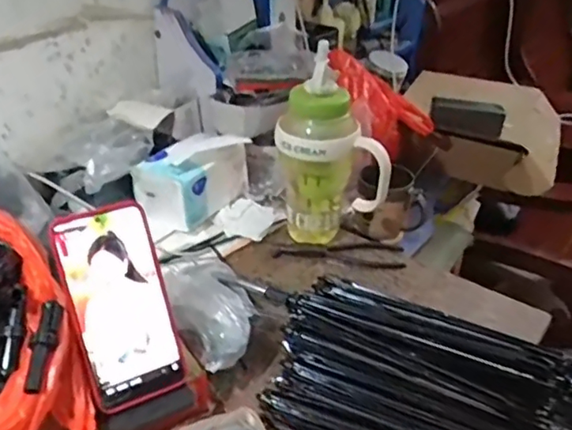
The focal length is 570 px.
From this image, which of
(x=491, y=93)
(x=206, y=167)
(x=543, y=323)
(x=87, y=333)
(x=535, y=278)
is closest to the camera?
(x=87, y=333)

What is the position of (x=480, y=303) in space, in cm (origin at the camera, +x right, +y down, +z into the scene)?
(23.6, 10.8, 69.2)

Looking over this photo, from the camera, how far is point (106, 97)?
0.89 meters

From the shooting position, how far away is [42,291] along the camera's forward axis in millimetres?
470

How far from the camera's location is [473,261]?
1654 mm

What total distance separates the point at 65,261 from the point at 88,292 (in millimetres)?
31

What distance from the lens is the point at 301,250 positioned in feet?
2.55

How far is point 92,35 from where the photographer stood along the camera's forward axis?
0.83m

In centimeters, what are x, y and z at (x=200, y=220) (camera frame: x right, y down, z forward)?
(-11.9, 0.8, 79.2)

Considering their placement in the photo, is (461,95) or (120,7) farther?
(461,95)

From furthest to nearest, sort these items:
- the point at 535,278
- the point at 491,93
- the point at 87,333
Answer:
the point at 535,278 → the point at 491,93 → the point at 87,333

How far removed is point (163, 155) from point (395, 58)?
23.34 inches

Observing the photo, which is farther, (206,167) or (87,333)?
(206,167)

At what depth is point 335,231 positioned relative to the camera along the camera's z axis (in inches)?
32.81

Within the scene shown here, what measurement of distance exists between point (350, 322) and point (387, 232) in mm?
317

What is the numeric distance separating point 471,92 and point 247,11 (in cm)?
59.8

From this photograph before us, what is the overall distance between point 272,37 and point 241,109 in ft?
0.77

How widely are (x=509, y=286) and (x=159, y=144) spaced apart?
117.3 centimetres

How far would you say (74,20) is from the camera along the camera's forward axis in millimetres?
797

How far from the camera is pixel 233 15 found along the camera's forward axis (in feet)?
3.18

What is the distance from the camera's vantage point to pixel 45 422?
433mm

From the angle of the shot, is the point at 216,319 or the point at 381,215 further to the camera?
the point at 381,215

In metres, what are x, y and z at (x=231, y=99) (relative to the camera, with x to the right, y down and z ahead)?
(-0.081, -0.173, 0.859)
